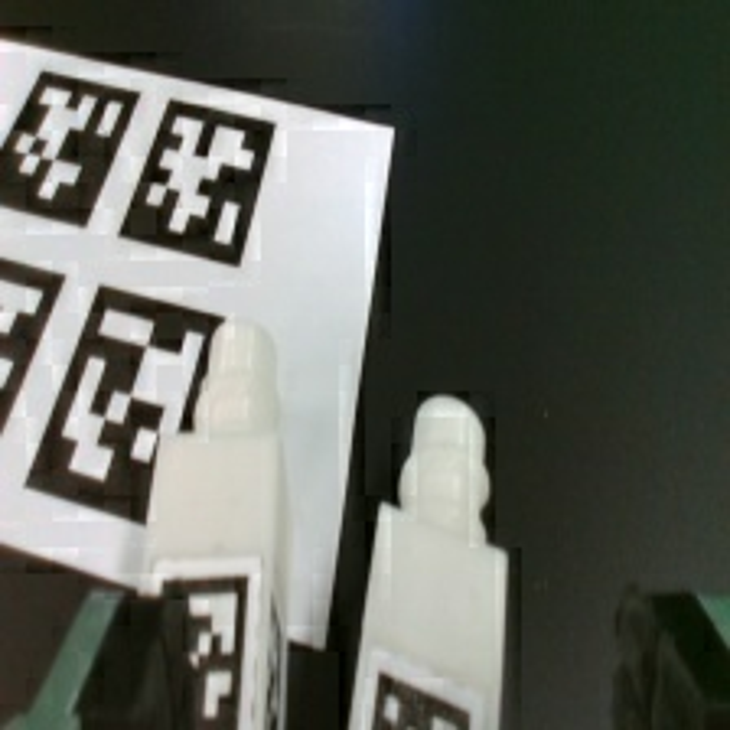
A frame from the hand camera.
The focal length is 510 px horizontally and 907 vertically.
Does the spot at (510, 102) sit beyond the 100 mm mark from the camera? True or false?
true
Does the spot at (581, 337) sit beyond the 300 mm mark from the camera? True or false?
false
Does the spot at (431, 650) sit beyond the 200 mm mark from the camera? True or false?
false
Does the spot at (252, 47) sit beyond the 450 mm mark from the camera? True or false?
false
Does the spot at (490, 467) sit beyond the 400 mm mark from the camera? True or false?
false
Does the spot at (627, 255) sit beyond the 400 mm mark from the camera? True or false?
false
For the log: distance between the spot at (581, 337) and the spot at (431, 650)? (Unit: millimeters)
100
